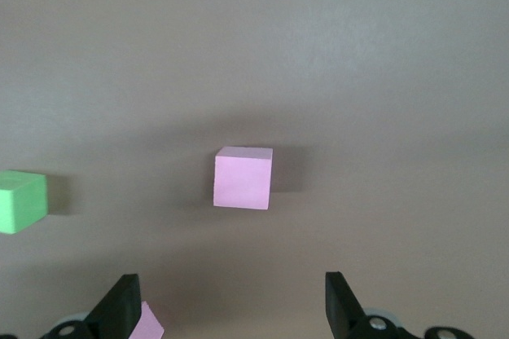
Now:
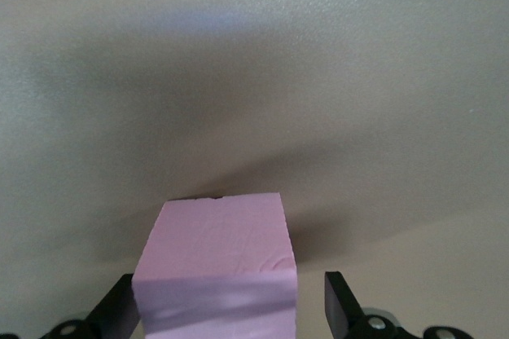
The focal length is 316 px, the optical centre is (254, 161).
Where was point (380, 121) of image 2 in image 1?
[317, 120]
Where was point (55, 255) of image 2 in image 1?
[174, 164]
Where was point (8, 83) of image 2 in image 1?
[179, 89]
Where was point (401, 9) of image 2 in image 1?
[324, 78]
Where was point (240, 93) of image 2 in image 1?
[262, 103]
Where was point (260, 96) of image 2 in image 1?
[269, 105]
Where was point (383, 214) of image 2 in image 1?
[319, 164]
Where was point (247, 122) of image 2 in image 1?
[264, 114]
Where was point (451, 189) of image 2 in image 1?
[349, 155]
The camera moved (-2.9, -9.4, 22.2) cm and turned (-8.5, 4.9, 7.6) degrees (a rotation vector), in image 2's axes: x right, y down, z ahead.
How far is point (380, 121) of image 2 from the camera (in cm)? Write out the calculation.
Same point in image 1: (317, 120)
Lens distortion: small
With the camera's turn undone = (317, 120) rotated by (8.5, -4.9, -7.6) degrees = (282, 66)
Parallax in x = 282 - 380 = -98 px
Pixels from centre = 282 - 254 = 28 px
Depth = (focal length * move right - pixels from centre * move ahead) / parallax = (316 * (-2.9) - 28 * 22.2) / (-98) = (-916.4 - 621.6) / (-98) = -1538 / (-98) = 15.7 cm
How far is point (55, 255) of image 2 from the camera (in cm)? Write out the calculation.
Same point in image 1: (174, 164)
Lens distortion: small
With the camera's turn undone = (174, 164) rotated by (8.5, -4.9, -7.6) degrees = (142, 129)
Parallax in y = 129 - 255 = -126 px
Pixels from centre = 129 - 161 = -32 px
Depth = (focal length * move down - pixels from centre * move ahead) / parallax = (316 * (-9.4) - (-32) * 22.2) / (-126) = (-2970.4 - (-710.4)) / (-126) = -2260 / (-126) = 17.9 cm
